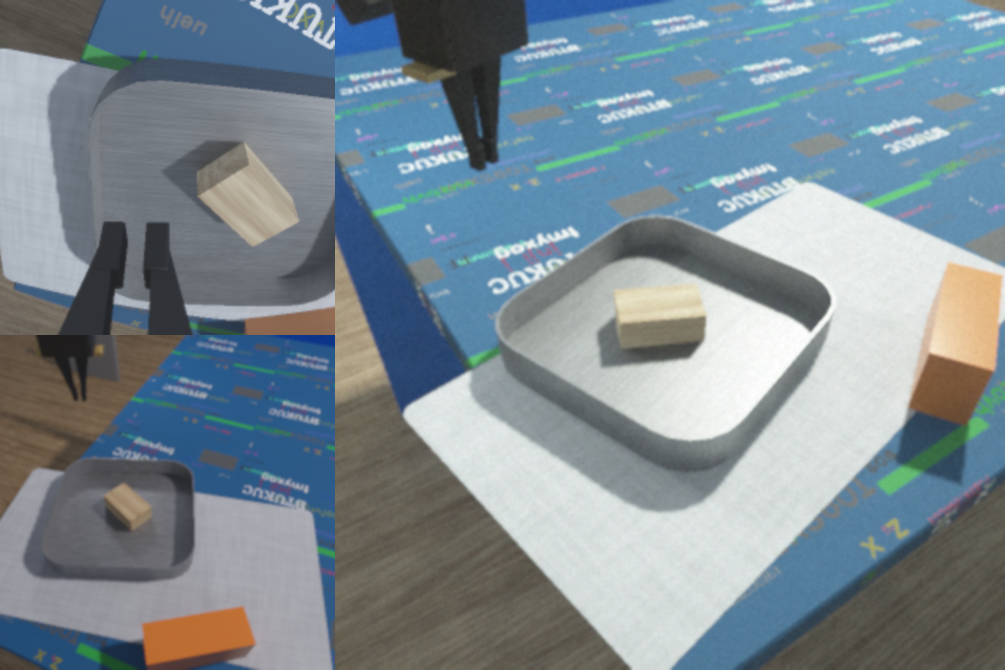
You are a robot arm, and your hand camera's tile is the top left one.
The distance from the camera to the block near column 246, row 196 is 28 centimetres.
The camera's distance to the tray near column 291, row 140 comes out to 28 centimetres.
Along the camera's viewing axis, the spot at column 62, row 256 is 38 centimetres out.
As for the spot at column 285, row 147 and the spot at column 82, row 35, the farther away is the spot at column 82, row 35.
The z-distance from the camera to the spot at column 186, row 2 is 23 centimetres.
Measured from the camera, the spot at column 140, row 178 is 31 centimetres away.
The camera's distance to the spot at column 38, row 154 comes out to 30 centimetres.
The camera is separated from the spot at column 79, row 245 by 37 centimetres.
